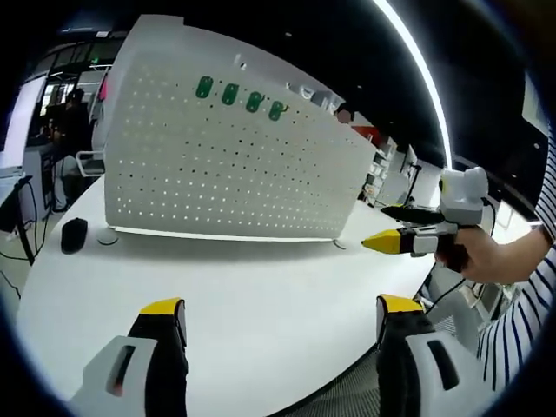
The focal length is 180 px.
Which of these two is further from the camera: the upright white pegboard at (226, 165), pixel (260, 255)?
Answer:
pixel (260, 255)
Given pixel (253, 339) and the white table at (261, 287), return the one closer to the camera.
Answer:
pixel (253, 339)
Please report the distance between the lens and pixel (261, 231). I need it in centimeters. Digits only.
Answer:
47.5
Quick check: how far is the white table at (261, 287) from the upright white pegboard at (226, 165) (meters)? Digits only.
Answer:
0.248
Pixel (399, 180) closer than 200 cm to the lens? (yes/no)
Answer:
No.
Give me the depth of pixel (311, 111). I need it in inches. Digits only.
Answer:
14.9
